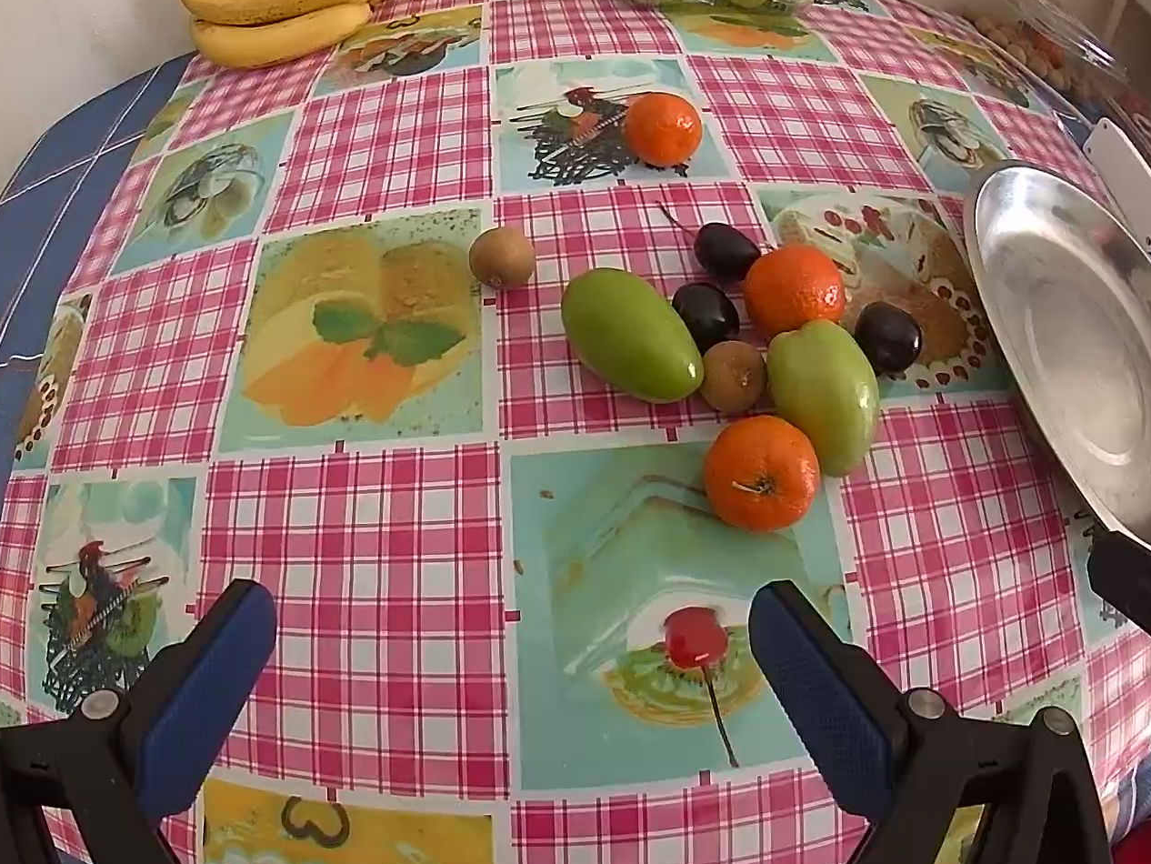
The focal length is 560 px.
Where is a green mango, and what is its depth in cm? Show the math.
Pixel: (621, 327)
Edge pixels: (568, 284), (696, 389)
Span in the image = √((696 − 568)² + (389 − 284)²) = 166 px
Real span ≈ 5.6 cm
Depth = focal length × real span / span in the image = 560 × 5.6 / 166 = 18.9 cm
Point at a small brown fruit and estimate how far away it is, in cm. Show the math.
Pixel: (500, 257)
Edge pixels: (468, 257), (534, 257)
Span in the image = 534 − 468 = 66 px
Real span ≈ 2.6 cm
Depth = focal length × real span / span in the image = 560 × 2.6 / 66 = 22.1 cm
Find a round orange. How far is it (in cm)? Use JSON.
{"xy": [763, 475], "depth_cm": 15.5}
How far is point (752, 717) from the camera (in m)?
0.150
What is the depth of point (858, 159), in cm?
24.2
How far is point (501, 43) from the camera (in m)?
0.311
